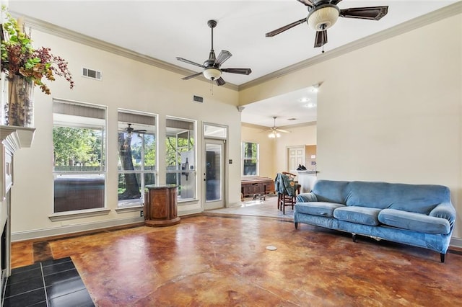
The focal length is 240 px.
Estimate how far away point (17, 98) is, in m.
1.813
